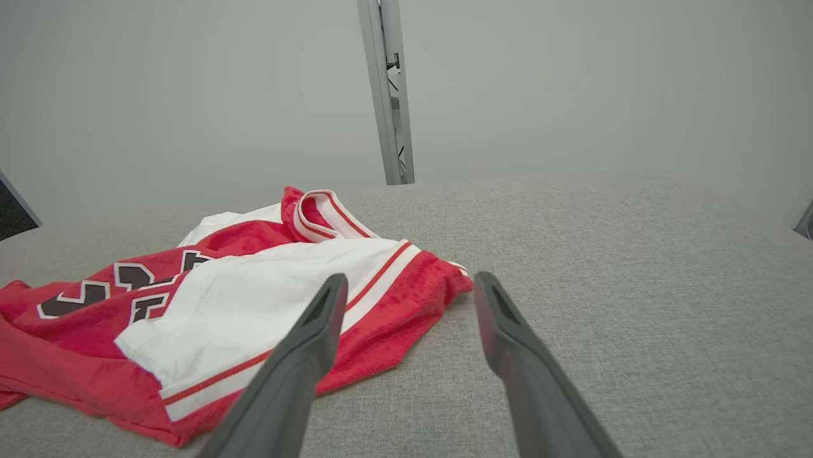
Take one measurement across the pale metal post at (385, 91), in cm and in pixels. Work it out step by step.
True size: about 6.6 cm
Endpoints: (371, 93), (405, 89)
Size in pixels = sqrt((405 - 371)^2 + (93 - 89)^2) = 34 px
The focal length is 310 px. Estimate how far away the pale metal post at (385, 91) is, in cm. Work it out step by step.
Distance = focal length * true size / size in pixels = 310 * 6.6 / 34 = 60.2 cm
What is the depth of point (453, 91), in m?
0.598
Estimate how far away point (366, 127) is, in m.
0.637
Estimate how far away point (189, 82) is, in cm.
59.5
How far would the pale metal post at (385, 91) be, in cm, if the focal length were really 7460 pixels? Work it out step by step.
Distance = focal length * true size / size in pixels = 7460 * 6.6 / 34 = 1448.1 cm
